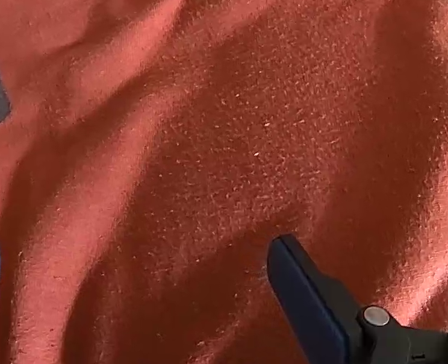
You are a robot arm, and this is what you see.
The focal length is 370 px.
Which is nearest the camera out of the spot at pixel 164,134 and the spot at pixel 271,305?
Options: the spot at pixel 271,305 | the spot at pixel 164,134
the spot at pixel 271,305
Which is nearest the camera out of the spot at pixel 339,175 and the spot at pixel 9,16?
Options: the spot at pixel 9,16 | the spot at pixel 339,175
the spot at pixel 339,175
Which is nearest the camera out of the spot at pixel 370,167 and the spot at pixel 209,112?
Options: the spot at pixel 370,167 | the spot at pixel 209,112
the spot at pixel 370,167
